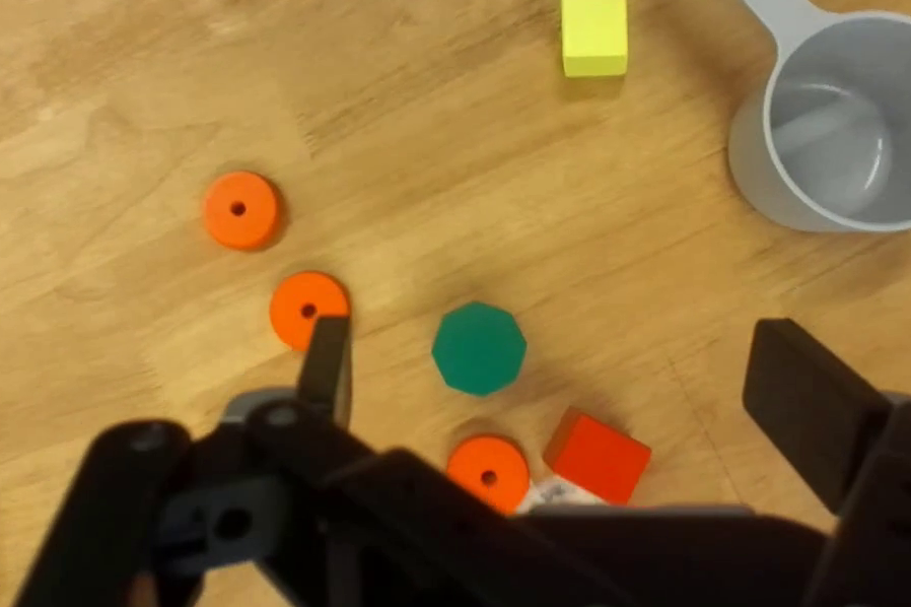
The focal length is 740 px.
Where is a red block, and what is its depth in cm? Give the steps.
Location: (593, 455)
Edges: (580, 486), (611, 428)
Span in pixels = sqrt((611 - 580)^2 + (486 - 428)^2) = 66 px
Real span: about 2.7 cm
Depth = focal length * real span / span in pixels = 740 * 2.7 / 66 = 30.3 cm
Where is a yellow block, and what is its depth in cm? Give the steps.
Location: (593, 1)
Edges: (561, 29), (626, 28)
Span in pixels = sqrt((626 - 561)^2 + (29 - 28)^2) = 65 px
Real span: about 2.8 cm
Depth = focal length * real span / span in pixels = 740 * 2.8 / 65 = 31.9 cm
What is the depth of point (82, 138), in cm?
36.2
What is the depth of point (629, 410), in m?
0.338
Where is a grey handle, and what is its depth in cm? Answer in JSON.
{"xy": [792, 18], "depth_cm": 29.1}
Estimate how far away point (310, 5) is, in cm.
36.2
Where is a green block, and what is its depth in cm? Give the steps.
Location: (481, 346)
Edges: (464, 392), (493, 306)
Span in pixels = sqrt((493 - 464)^2 + (392 - 306)^2) = 91 px
Real span: about 3.7 cm
Depth = focal length * real span / span in pixels = 740 * 3.7 / 91 = 30.1 cm
